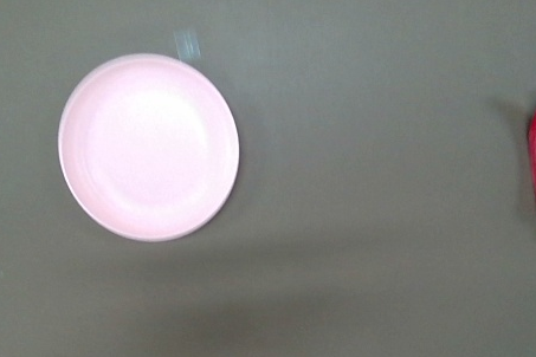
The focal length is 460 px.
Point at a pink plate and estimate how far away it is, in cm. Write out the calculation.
Location: (149, 149)
Opposite edges: (149, 54), (149, 240)
Size in the image = 240 − 54 = 186 px
Actual size ≈ 20.0 cm
Depth = focal length × actual size / size in the image = 460 × 20.0 / 186 = 49.5 cm
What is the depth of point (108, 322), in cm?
56.7
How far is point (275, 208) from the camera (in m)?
0.534
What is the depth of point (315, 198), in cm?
53.0
